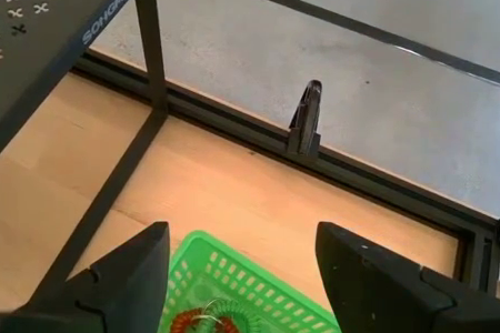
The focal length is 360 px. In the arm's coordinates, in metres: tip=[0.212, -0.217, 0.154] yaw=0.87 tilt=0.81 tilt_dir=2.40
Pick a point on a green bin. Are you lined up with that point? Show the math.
Green bin: at (242, 305)
Going straight down, the gripper lands at: (217, 302)
Offset right in the image ≈ 0.018 m
Offset up in the image ≈ -0.002 m
Image right, in the arm's axes = (cos(yaw), sin(yaw)) = (cos(0.87), sin(0.87)) = (0.645, 0.764)
Image up, in the arm's axes = (-sin(yaw), cos(yaw)) = (-0.764, 0.645)
Move = offset right × image right + offset up × image up = 0.018 × (0.645, 0.764) + (-0.002) × (-0.764, 0.645) = (0.013, 0.012) m
New position = tip + move = (0.212, -0.217) + (0.013, 0.012) = (0.225, -0.205) m
Length of the move = √(0.013² + 0.012²) = 0.018 m
Lined up (within 0.02 m)? 0.018 < 0.02, so yes
